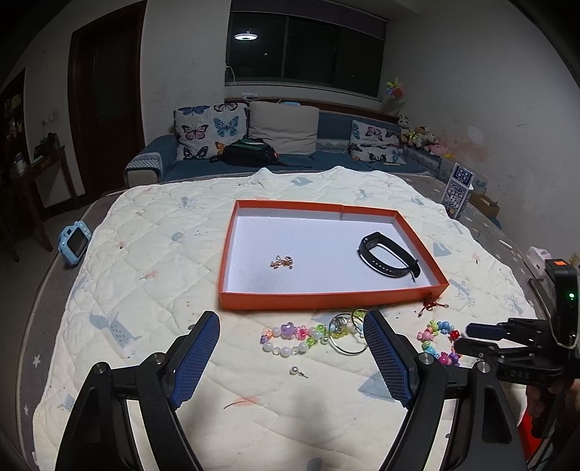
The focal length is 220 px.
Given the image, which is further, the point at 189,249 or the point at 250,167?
the point at 250,167

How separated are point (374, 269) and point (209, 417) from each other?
0.28 m

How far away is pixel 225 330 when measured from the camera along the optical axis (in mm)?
213

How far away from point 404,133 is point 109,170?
10.572ft

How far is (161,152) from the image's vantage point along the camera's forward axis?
47.03 inches

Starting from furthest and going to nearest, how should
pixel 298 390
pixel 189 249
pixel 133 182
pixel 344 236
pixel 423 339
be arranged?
1. pixel 133 182
2. pixel 344 236
3. pixel 189 249
4. pixel 423 339
5. pixel 298 390

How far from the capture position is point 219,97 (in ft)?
5.16

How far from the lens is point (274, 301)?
0.740 ft

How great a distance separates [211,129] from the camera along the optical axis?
1.50 metres

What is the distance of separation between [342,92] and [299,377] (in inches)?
118.37

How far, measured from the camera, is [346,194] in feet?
1.54

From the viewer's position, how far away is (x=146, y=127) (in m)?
1.50

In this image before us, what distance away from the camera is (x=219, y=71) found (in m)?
1.40

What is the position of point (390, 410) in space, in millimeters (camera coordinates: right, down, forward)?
(96, 151, 156)

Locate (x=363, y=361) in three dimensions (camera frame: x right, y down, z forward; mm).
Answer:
(75, 113, 199)

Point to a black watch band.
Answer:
(390, 258)

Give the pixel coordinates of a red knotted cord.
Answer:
[431, 304]

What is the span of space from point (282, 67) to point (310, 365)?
292.2 centimetres

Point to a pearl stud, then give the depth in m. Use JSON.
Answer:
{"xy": [297, 371], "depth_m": 0.187}

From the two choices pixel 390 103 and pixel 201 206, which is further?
pixel 390 103

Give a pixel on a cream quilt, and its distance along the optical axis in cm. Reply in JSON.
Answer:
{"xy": [145, 290], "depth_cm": 23.7}

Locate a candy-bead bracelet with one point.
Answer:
[437,342]

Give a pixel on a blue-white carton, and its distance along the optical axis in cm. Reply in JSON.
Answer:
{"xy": [458, 193], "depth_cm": 43.4}
